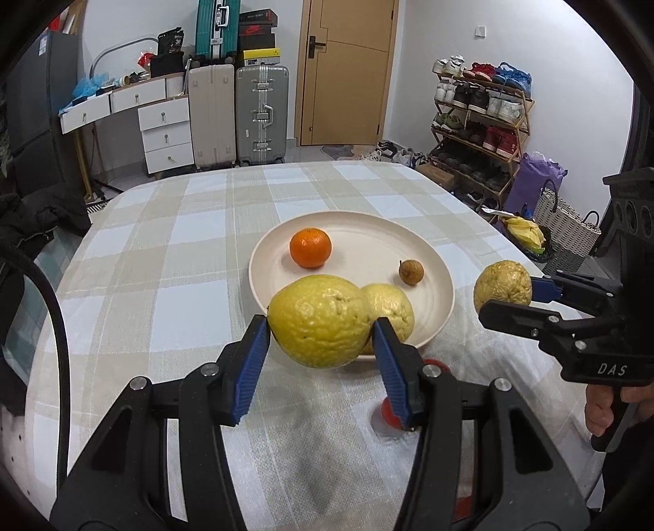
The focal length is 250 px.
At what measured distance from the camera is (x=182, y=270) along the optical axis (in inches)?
11.05

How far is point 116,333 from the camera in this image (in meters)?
0.190

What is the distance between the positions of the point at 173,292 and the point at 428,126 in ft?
9.499

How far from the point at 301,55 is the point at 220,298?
2.777 metres

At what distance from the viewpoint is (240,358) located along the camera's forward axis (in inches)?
3.29

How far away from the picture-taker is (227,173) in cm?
51.7

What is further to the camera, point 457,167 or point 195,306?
point 457,167

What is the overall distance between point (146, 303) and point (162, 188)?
0.332 metres

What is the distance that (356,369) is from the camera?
203 mm

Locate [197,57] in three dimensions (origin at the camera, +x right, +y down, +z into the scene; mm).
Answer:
(-881, -1417, 1209)

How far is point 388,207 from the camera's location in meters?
0.417

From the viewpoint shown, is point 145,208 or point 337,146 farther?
point 337,146

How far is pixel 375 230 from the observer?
13.51 inches

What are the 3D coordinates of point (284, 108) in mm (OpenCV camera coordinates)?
(-274, -1122, 1661)

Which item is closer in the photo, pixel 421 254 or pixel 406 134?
pixel 421 254

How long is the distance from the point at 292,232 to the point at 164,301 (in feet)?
0.599

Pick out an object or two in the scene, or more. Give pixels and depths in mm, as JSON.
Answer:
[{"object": "cream plate", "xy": [368, 228], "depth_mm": 347}, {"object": "smooth yellow fruit", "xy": [321, 321], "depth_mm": 111}]

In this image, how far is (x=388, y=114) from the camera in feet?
9.544
